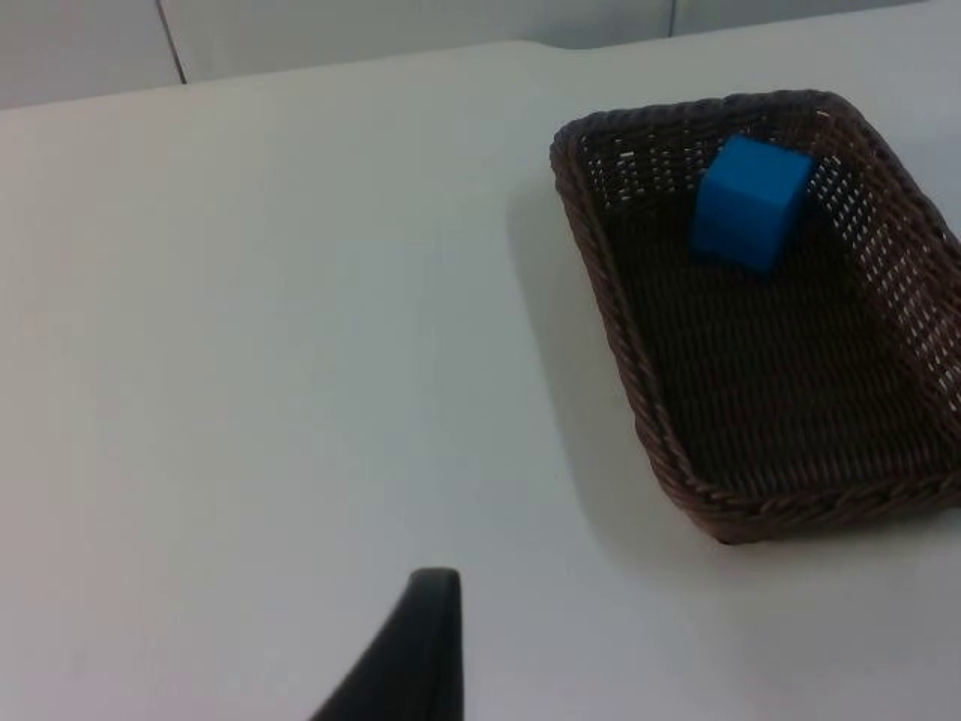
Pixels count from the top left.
In camera coordinates, the basket located at <601, 302> has a depth of 0.47 meters.
The cube located at <751, 202> lies at roughly 0.51 meters from the camera.
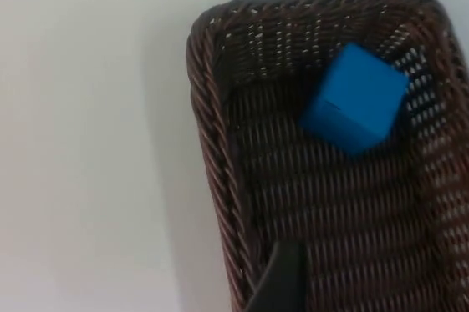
In camera coordinates, the blue cube located at <355, 97> has a depth of 0.33 meters.
The brown wicker basket located at <211, 123> lies at roughly 0.30 meters from the camera.
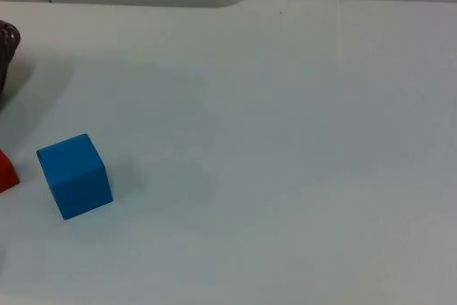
In camera coordinates, the big blue cube located at <74, 175> has a depth of 0.46 meters.
